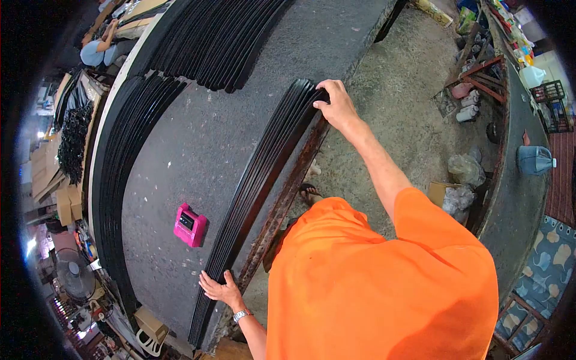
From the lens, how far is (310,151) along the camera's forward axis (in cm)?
47.8

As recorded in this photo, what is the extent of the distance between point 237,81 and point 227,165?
0.24m

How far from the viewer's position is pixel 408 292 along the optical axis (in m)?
0.15

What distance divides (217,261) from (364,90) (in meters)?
1.36

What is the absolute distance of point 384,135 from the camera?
3.990ft

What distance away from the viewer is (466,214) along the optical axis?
104.1 cm

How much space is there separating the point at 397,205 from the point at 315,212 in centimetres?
25.0

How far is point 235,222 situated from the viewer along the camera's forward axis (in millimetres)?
467

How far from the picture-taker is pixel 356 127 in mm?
358

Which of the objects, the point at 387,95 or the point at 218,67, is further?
the point at 387,95

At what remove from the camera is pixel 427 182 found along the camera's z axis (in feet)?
4.06

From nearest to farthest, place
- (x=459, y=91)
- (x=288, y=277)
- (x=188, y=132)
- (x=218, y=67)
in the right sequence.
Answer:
(x=288, y=277) < (x=218, y=67) < (x=188, y=132) < (x=459, y=91)

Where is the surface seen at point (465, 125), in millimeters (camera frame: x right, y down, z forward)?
(1462, -553, 1142)

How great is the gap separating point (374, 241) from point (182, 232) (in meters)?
0.53

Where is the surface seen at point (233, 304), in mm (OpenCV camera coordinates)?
(-220, 365, 451)

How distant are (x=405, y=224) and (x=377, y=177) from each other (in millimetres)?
116

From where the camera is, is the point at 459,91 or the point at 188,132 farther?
the point at 459,91

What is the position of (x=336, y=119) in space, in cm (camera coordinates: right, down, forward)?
(6.6, -14.1, 37.2)

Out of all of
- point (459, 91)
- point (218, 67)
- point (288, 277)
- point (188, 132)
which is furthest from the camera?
point (459, 91)

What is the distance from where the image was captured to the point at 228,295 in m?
0.47

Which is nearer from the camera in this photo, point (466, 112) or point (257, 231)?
point (257, 231)

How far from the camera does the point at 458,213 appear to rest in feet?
3.49

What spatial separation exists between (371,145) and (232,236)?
42.2cm
